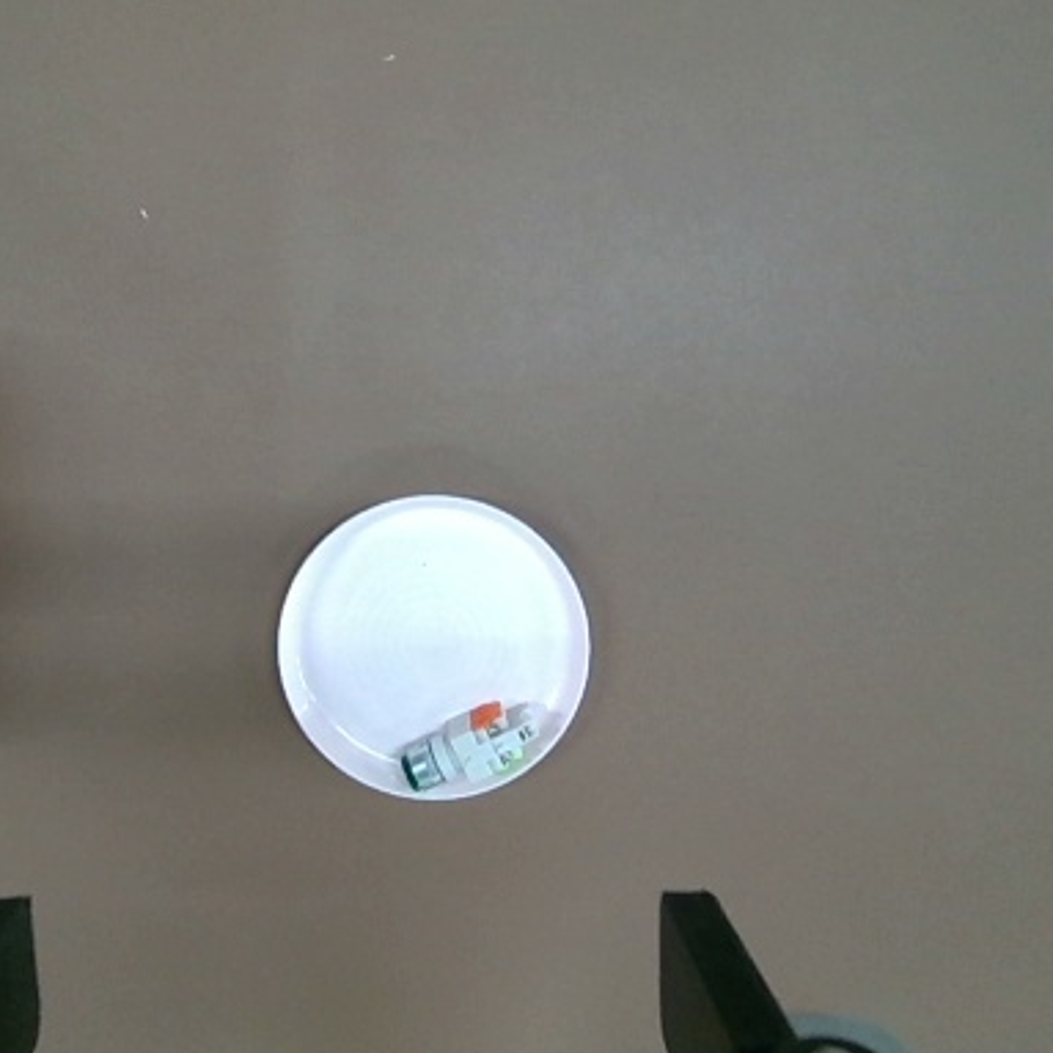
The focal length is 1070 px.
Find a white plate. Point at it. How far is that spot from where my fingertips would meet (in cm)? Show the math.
Where the fingertips would meet: at (348, 914), depth ≈ 16.4 cm
White plate: at (413, 608), depth ≈ 64.2 cm
Ahead = object depth − fingertip depth = 64.2 − 16.4 = 47.8 cm
Right of the fingertips ≈ 0.8 cm
Down from the fingertips ≈ -1.0 cm
Total distance = √(ahead² + right² + down²) = √(47.8² + 0.8² + (-1.0)²) = 47.8 cm
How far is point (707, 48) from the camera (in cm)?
60.1
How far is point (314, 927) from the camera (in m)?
0.672
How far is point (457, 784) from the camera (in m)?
0.633
